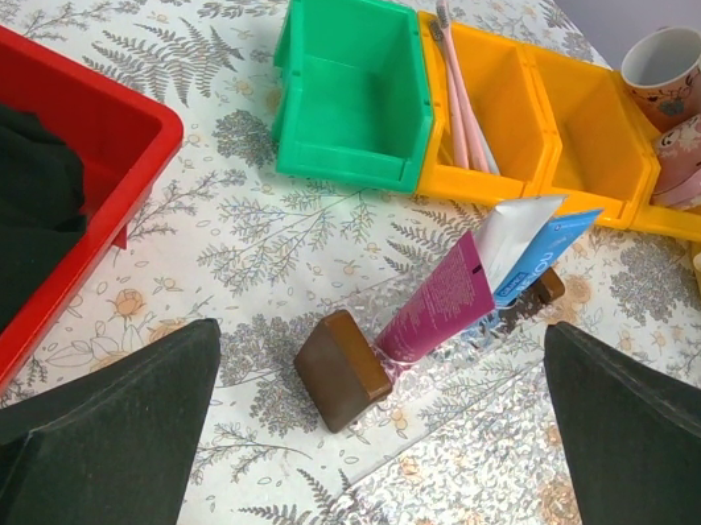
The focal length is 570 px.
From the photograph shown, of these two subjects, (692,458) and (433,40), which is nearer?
(692,458)

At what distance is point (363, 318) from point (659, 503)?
0.360 m

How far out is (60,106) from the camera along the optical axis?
1.280ft

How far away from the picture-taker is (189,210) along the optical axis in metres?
0.440

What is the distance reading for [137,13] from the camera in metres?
0.524

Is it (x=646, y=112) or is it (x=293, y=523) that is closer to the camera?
(x=293, y=523)

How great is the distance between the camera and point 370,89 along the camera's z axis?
0.572 metres

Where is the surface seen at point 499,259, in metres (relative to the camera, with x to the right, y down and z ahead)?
(0.090, -0.002, 0.335)

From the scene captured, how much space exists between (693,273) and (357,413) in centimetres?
46.4

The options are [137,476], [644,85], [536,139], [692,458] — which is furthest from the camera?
[644,85]

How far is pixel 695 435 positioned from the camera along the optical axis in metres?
0.074

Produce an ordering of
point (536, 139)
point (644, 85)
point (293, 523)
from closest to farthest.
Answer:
point (293, 523), point (536, 139), point (644, 85)

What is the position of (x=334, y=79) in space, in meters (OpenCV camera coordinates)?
(-0.015, -0.181, 0.562)

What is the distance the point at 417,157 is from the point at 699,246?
0.363 meters

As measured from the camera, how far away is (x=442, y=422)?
420 mm

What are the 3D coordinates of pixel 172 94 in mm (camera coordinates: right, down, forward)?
(-150, -143, 491)

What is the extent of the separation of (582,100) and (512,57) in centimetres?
12.2

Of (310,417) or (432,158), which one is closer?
(310,417)

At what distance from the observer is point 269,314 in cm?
41.9

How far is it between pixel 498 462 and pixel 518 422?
1.51 inches

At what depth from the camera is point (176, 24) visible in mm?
533

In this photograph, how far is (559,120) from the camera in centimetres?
65.1
